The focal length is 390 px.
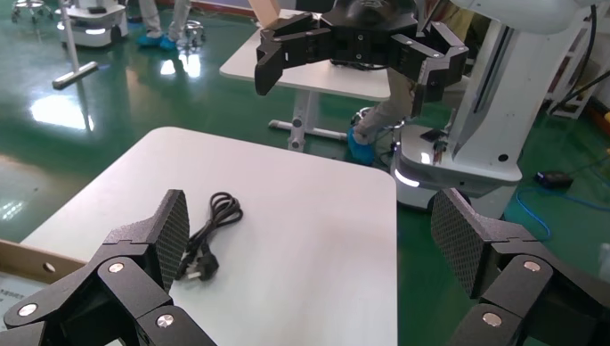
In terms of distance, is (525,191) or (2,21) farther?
(2,21)

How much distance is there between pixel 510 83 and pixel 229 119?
1.788 m

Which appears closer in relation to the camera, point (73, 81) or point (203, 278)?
point (203, 278)

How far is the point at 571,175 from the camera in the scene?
112.00 inches

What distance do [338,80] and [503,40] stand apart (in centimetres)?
77.2

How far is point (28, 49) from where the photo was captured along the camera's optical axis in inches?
140.06

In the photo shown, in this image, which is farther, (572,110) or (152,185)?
(572,110)

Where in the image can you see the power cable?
(203,235)

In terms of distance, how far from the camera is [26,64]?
3251 millimetres

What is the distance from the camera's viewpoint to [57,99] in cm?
276.2

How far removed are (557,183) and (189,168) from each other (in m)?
2.621

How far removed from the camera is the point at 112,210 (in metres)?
0.694

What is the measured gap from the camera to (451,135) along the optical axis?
2.060 meters

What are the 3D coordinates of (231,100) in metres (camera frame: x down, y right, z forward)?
(-0.580, -0.595, 3.070)

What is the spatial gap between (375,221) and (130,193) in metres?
0.483

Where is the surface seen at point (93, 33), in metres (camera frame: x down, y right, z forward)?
(-1.323, -2.011, 3.544)

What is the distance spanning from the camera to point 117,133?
2.460 m

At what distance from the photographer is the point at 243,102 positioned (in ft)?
10.085
